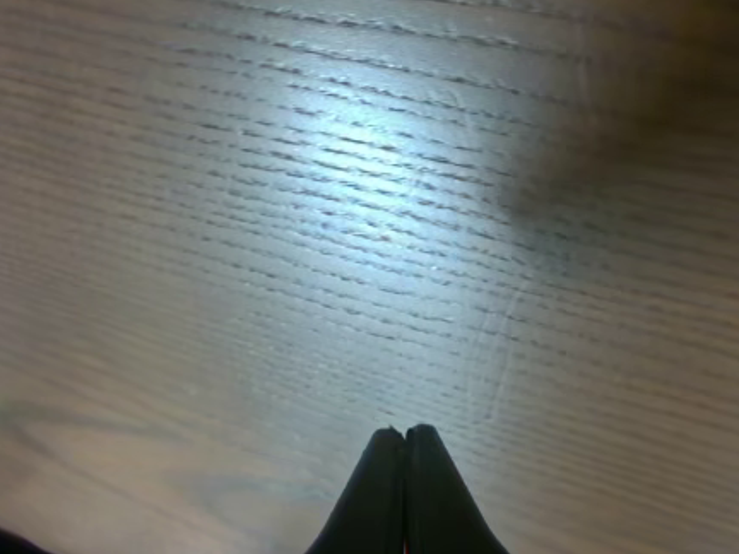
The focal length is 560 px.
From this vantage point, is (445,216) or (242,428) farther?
(242,428)

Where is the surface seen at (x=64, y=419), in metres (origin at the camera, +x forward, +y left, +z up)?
(0.229, 0.122, -0.057)

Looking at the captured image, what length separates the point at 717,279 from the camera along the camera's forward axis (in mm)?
99

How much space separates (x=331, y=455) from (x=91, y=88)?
0.407 ft

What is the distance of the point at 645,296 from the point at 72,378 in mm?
192

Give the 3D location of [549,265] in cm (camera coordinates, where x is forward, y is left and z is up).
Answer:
(10.9, -3.6, 0.2)

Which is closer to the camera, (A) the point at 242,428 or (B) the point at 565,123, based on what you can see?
(B) the point at 565,123

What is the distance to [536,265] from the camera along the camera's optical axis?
0.361 feet

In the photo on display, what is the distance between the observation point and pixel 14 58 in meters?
0.122

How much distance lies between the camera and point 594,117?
89 millimetres

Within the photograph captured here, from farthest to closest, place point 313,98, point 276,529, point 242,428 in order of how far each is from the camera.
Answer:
point 276,529, point 242,428, point 313,98

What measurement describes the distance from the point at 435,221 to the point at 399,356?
0.043 m

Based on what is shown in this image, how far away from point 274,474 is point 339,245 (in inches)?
4.41

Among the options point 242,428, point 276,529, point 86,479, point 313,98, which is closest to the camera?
point 313,98

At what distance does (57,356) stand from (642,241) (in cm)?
19.0

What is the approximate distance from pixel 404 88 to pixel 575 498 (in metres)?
0.122

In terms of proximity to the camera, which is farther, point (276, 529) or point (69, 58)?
point (276, 529)

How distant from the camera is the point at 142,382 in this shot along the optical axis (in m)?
0.190

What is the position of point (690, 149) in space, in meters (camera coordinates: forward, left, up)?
(0.086, -0.052, 0.021)

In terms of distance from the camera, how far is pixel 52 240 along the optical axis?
0.157m

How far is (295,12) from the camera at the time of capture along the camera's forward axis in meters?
0.095

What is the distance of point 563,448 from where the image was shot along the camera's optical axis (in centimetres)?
14.2

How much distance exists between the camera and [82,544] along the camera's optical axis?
330mm
